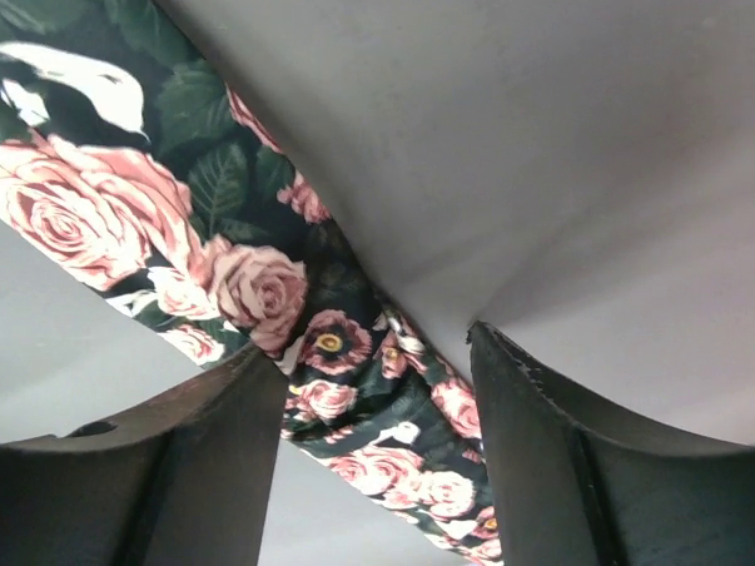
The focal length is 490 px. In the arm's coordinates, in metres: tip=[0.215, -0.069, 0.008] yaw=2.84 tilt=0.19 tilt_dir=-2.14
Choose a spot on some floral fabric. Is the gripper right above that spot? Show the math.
Floral fabric: pixel (137, 172)
Where the gripper would land: (379, 336)
Offset right in the picture: about -0.050 m
Offset up in the picture: about 0.061 m
Picture right, in the arm's axes = (cos(yaw), sin(yaw)) = (cos(2.84), sin(2.84)) = (-0.955, 0.297)
Picture up, in the arm's axes = (-sin(yaw), cos(yaw)) = (-0.297, -0.955)
Move = offset right * picture right + offset up * picture up = -0.050 * (-0.955, 0.297) + 0.061 * (-0.297, -0.955) = (0.030, -0.073) m
Target = tip + move = (0.215, -0.069) + (0.030, -0.073) = (0.245, -0.142) m
Distance to move = sqrt(0.030^2 + (-0.073)^2) = 0.079 m
Lined up (within 0.02 m)? 0.079 >= 0.02, so no
